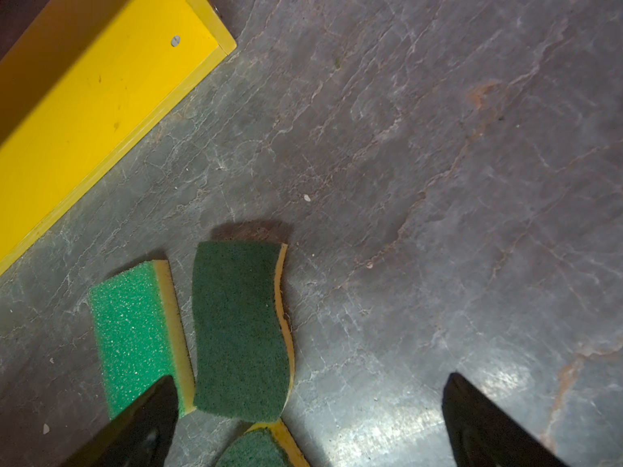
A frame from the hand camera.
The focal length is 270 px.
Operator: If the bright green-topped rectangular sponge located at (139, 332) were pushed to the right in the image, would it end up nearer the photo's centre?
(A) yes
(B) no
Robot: (A)
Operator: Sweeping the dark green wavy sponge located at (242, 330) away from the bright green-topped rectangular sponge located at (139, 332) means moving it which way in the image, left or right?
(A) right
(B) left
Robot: (A)
